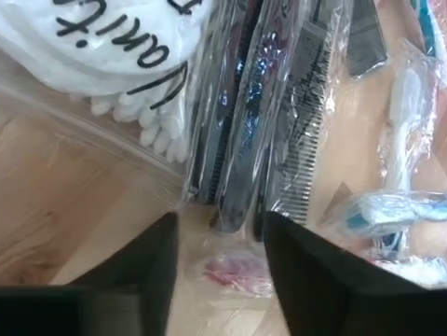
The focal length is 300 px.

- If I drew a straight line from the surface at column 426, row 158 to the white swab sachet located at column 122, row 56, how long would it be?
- 21.6 cm
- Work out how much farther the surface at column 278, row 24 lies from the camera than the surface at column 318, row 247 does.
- 5.3 cm
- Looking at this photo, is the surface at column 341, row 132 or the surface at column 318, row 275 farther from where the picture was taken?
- the surface at column 341, row 132
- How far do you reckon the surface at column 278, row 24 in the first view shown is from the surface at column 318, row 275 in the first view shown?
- 10.5 cm
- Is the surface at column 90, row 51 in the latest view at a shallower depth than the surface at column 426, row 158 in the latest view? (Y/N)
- Y
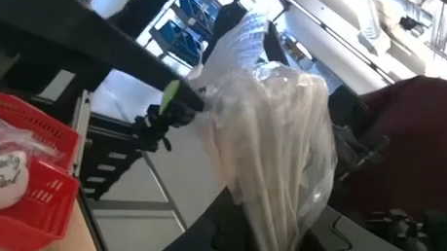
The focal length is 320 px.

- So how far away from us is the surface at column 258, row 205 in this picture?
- 7.4 cm
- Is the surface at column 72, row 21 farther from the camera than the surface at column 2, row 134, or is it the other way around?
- the surface at column 2, row 134
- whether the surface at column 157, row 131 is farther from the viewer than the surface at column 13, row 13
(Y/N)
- Y
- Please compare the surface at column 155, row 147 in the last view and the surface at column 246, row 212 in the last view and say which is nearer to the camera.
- the surface at column 246, row 212 in the last view
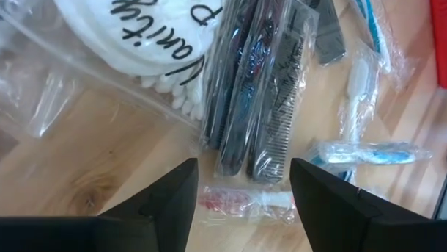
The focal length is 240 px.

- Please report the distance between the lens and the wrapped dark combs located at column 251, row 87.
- 14.4 cm
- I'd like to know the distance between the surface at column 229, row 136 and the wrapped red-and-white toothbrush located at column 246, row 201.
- 4.9 cm
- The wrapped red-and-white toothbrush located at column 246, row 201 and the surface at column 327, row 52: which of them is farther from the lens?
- the surface at column 327, row 52
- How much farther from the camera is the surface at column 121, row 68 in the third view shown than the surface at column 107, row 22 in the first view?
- 2.5 cm
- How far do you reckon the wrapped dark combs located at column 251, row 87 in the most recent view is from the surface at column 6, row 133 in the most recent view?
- 11.8 cm
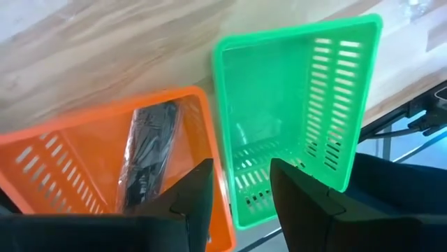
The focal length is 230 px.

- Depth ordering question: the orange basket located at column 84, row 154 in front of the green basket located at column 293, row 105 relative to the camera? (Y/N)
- Y
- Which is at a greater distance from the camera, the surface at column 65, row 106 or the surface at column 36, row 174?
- the surface at column 65, row 106
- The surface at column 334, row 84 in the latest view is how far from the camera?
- 18.4 cm
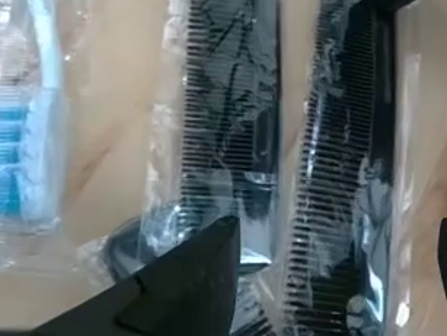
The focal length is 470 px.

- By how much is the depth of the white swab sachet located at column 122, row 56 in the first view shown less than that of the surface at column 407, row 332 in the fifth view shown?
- 6.1 cm
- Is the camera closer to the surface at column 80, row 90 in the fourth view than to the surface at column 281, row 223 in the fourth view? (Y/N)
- N
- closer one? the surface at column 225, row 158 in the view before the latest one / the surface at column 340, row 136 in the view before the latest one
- the surface at column 225, row 158 in the view before the latest one
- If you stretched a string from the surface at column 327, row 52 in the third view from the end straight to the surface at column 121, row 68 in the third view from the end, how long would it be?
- 15.9 cm
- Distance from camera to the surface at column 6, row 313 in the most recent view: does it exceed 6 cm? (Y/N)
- Y
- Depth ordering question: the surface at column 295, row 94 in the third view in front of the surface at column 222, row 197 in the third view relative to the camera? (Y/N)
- N
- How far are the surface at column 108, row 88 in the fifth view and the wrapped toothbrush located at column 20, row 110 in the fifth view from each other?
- 2.4 cm
